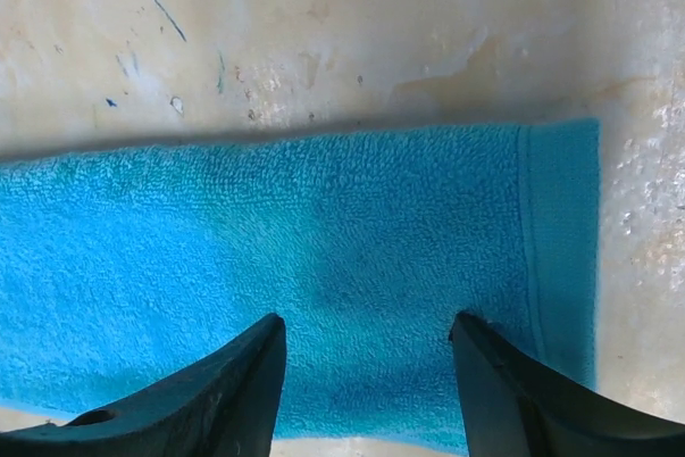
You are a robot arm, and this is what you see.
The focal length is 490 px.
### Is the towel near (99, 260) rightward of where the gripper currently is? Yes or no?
no

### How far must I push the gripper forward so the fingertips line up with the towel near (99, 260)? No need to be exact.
3 centimeters

